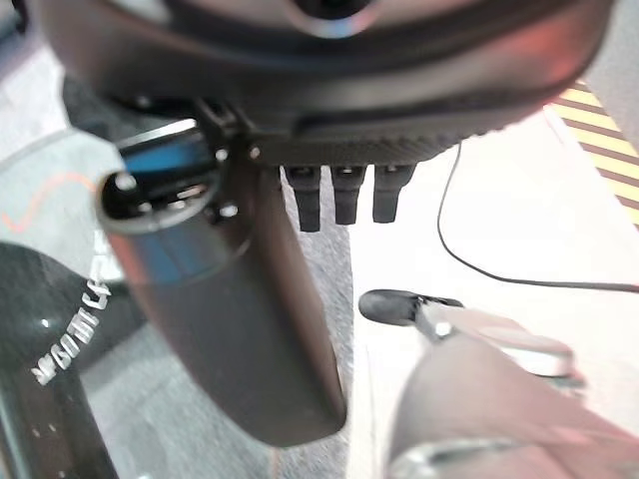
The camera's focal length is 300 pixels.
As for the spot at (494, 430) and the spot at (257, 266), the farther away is the spot at (494, 430).
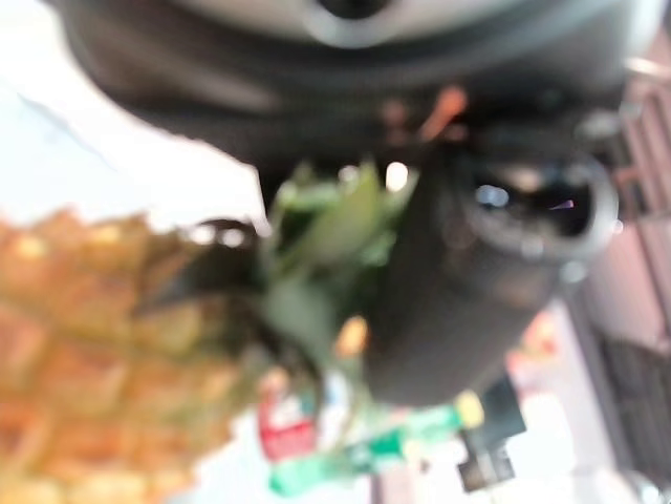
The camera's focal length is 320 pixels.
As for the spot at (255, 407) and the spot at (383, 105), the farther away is the spot at (255, 407).
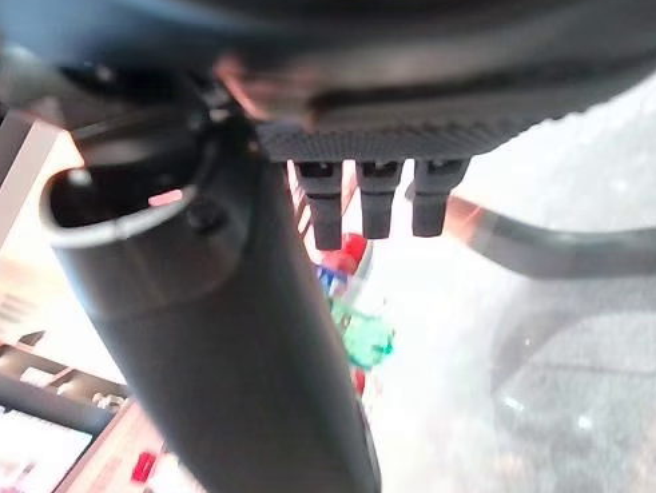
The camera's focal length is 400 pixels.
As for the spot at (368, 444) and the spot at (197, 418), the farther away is the spot at (368, 444).
